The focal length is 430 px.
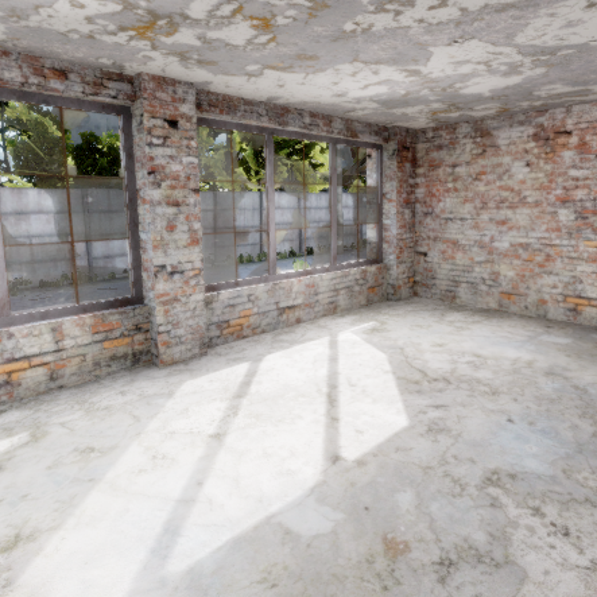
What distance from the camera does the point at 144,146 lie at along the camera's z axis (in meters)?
4.59

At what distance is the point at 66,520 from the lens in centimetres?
277

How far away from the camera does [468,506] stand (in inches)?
105

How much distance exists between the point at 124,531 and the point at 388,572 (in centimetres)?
148

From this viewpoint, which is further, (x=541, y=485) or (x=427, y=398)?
(x=427, y=398)

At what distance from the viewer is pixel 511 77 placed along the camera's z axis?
4422 mm

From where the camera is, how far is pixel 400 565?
2288mm

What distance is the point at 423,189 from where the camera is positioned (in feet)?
25.5

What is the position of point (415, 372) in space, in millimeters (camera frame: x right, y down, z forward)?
(1286, 784, 4678)

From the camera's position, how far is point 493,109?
6024 millimetres

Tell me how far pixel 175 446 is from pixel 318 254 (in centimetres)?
2328

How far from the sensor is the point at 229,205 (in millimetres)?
22294

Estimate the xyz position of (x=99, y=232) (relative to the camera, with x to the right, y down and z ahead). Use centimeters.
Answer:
(-826, -286, 1859)

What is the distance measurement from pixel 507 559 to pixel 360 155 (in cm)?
3659

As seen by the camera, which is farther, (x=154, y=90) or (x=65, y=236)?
(x=65, y=236)

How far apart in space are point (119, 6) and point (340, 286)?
5.04 meters

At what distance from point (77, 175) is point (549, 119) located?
20.9 m

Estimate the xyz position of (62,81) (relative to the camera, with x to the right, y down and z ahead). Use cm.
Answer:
(-225, -211, 417)

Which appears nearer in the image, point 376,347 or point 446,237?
point 376,347

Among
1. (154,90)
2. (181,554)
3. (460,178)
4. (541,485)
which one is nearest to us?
(181,554)

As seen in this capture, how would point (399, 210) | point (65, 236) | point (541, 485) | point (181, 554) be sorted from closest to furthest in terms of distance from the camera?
1. point (181, 554)
2. point (541, 485)
3. point (399, 210)
4. point (65, 236)

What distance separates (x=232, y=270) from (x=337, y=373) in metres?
16.3

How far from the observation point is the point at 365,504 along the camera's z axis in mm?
2735
